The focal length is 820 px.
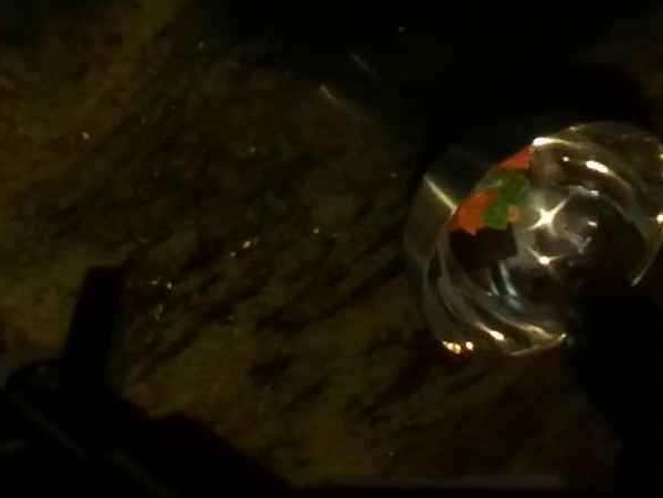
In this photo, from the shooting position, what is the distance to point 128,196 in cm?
33.4

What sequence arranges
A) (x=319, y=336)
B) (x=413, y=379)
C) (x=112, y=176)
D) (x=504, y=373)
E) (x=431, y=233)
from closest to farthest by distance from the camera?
(x=112, y=176), (x=431, y=233), (x=319, y=336), (x=413, y=379), (x=504, y=373)

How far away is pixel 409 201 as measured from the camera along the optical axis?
0.407 metres

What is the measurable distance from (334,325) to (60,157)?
17.9 cm

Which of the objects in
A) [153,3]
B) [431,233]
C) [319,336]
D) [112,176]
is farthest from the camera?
[319,336]

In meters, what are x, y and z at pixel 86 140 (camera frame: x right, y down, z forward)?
(-0.096, -0.043, 0.311)

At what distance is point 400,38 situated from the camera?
35.0 cm

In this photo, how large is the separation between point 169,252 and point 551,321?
0.174 meters

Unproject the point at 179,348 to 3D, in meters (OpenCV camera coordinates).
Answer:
(-0.074, 0.049, 0.395)

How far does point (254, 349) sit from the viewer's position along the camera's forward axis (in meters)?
0.418

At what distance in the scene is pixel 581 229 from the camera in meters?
0.399

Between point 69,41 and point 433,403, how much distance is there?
317 millimetres

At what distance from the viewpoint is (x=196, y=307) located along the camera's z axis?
1.261 ft

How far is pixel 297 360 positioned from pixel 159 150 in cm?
15.5

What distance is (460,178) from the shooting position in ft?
1.238

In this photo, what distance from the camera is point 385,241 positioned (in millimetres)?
414

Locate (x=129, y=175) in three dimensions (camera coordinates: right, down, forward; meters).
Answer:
(-0.083, -0.030, 0.328)

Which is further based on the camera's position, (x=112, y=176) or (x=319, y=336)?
(x=319, y=336)

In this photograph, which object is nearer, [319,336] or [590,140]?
[590,140]

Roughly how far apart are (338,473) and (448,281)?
185 millimetres

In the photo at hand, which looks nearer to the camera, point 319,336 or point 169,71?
point 169,71

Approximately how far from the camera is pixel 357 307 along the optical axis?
0.432 meters

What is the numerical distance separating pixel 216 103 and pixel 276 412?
7.64 inches
